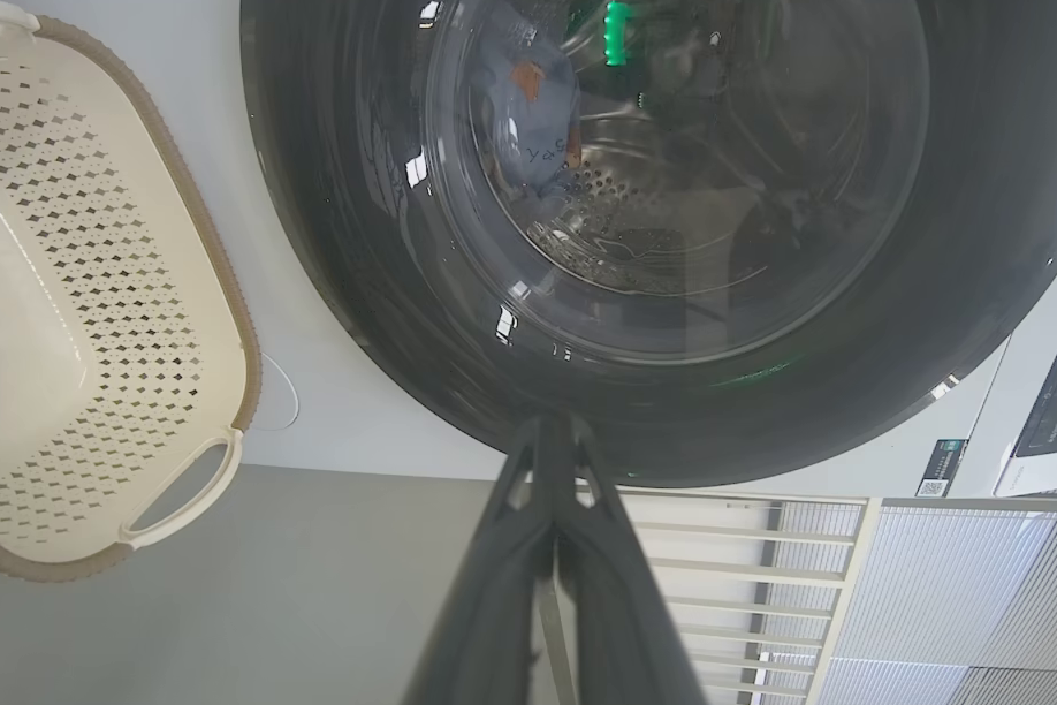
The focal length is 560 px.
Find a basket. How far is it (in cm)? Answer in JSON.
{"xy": [213, 274], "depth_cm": 40.8}
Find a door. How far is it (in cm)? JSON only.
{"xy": [1006, 218], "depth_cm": 28.5}
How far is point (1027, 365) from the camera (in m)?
0.369
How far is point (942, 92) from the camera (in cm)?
28.0
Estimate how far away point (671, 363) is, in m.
0.387
